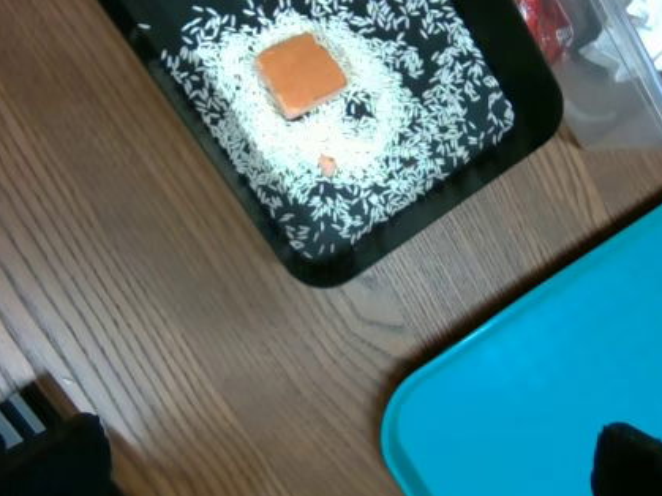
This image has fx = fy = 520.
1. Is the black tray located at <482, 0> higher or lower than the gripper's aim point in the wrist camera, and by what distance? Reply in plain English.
The vertical component of the black tray located at <482, 0>'s offset from the gripper axis, in the wrist image, is 3.1 in up.
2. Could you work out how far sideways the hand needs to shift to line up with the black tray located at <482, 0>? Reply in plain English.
The TCP must translate sideways to align with the black tray located at <482, 0>, by 3.0 in to the right.
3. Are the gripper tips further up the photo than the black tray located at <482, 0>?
No.
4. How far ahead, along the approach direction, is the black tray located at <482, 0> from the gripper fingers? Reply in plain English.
To be level with the black tray located at <482, 0>, the gripper must still advance 10.4 in.
